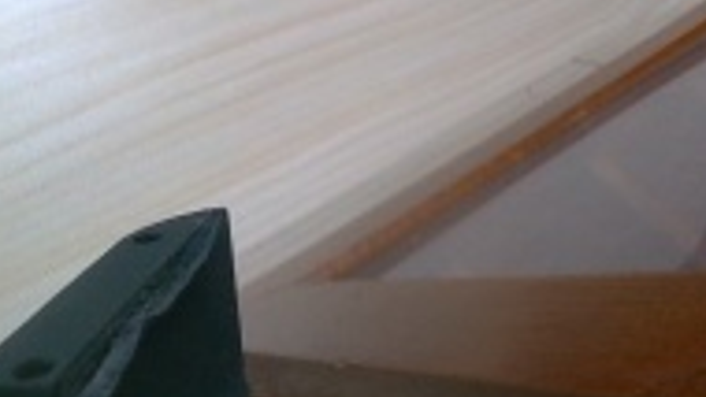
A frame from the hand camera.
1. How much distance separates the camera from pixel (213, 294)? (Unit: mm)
About 87 mm.
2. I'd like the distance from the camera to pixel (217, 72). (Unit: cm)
About 29.9 cm.
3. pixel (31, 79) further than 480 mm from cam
No.
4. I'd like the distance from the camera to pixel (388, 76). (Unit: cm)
About 31.5 cm.
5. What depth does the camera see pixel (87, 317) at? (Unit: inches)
About 3.0 in.
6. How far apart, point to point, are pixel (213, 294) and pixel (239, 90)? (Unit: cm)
About 21.5 cm.
